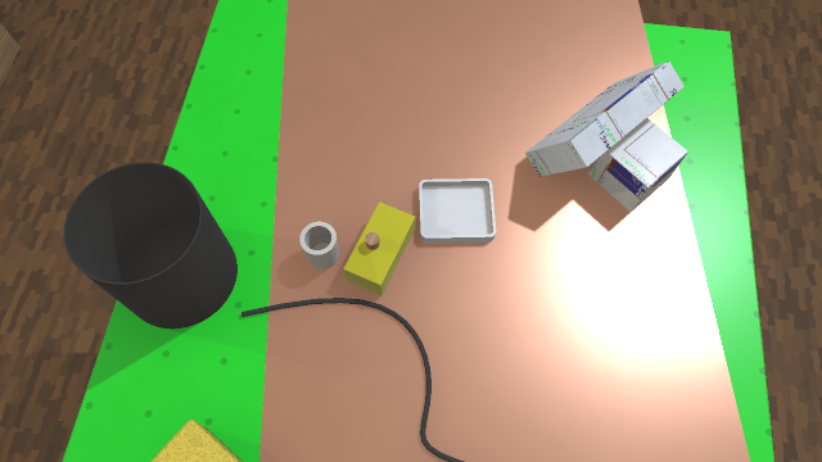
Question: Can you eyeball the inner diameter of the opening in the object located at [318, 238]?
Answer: 0.022m

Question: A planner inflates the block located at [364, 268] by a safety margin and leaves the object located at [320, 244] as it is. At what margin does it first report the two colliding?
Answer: 0.014m

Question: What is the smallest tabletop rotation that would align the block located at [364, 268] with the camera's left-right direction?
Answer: 66°

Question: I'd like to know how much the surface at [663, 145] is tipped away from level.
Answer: 0°

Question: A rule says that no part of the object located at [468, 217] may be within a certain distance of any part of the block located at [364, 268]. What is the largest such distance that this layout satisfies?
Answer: 0.004m

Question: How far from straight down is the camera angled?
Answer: 25°

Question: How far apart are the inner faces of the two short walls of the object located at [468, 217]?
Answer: 0.061m

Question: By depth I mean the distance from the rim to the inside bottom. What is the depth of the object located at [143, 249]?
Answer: 0.103m

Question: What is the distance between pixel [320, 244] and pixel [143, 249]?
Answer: 0.155m

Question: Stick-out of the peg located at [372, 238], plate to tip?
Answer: 0.010m

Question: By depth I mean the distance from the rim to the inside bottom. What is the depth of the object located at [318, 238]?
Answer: 0.032m

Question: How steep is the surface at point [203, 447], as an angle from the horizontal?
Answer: 0°

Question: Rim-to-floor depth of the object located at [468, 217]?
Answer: 0.008m

